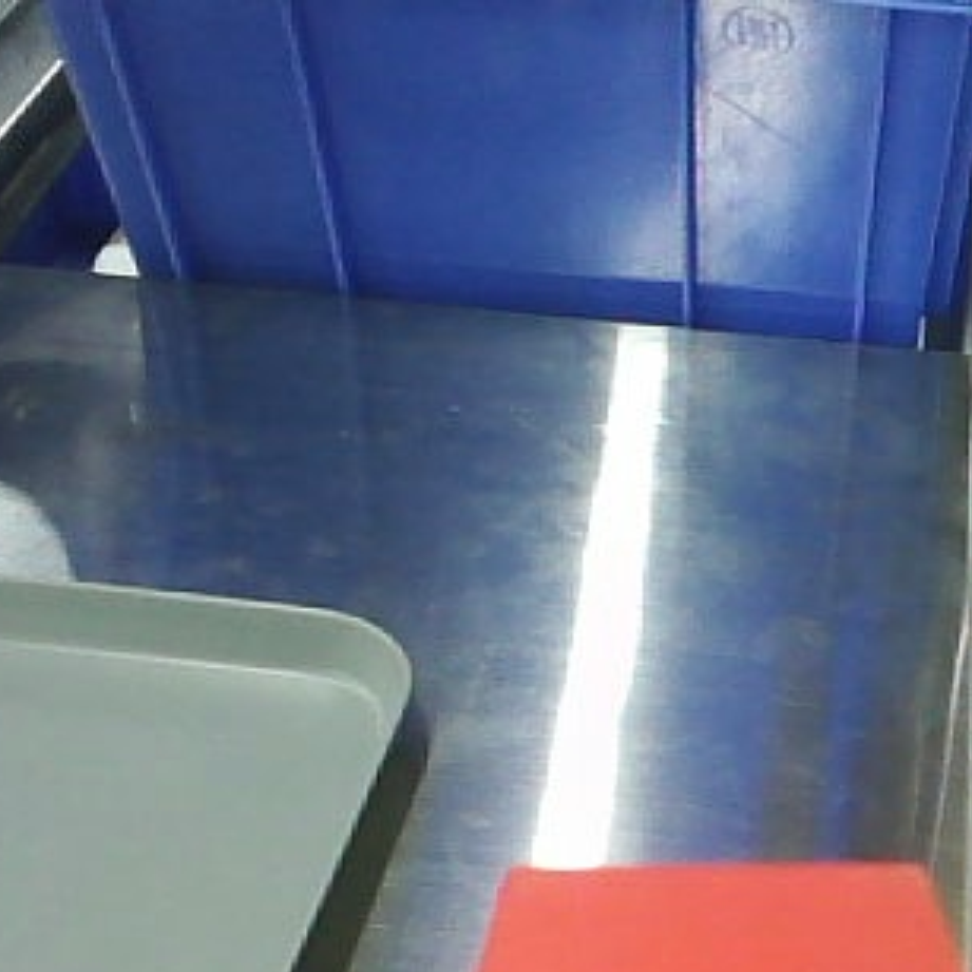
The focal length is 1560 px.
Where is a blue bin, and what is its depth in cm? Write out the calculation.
Pixel: (751, 166)
Edge pixels: (109, 172), (970, 172)
Size in the image = 970 - 109 = 861 px
Physical size ≈ 31.5 cm
Depth = focal length · physical size / size in the image = 1560 · 31.5 / 861 = 57.1 cm
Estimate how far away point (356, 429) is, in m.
0.524
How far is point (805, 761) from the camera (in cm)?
40.4
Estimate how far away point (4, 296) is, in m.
0.586
